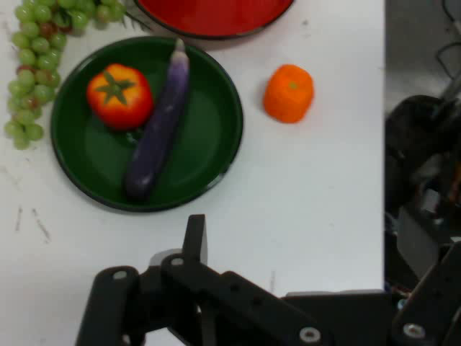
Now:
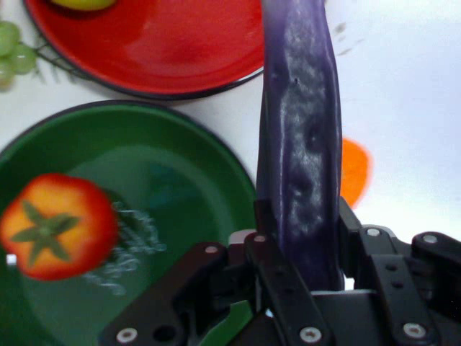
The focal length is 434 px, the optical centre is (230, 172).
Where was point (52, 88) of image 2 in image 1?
[129, 31]
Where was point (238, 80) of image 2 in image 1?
[240, 37]
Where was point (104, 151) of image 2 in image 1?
[152, 69]
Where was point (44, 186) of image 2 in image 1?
[117, 66]
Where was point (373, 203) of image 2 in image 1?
[312, 124]
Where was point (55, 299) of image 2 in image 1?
[105, 148]
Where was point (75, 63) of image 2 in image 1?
[149, 10]
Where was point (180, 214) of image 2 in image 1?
[191, 112]
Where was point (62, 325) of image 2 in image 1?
[106, 163]
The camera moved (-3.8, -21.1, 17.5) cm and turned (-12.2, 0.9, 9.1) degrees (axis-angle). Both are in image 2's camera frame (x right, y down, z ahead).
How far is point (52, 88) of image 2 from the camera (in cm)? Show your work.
In image 1: (129, 31)
Lens distortion: small
Without the rotation = (129, 31) rotated by (12.2, -0.9, -9.1) degrees = (81, -60)
Shift in y = -60 - 88 = -148 px
Pixels from centre = -60 - 172 = -232 px
Depth = (focal length * move down - pixels from centre * move ahead) / shift = (434 * (-21.1) - (-232) * 17.5) / (-148) = (-9157.4 - (-4060)) / (-148) = -5097.4 / (-148) = 34.4 cm
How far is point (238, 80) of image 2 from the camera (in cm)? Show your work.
In image 1: (240, 37)
Lens distortion: small
Without the rotation = (240, 37) rotated by (12.2, -0.9, -9.1) degrees = (202, -72)
Shift in y = -72 - 80 = -152 px
Pixels from centre = -72 - 172 = -244 px
Depth = (focal length * move down - pixels from centre * move ahead) / shift = (434 * (-21.1) - (-244) * 17.5) / (-152) = (-9157.4 - (-4270)) / (-152) = -4887.4 / (-152) = 32.2 cm
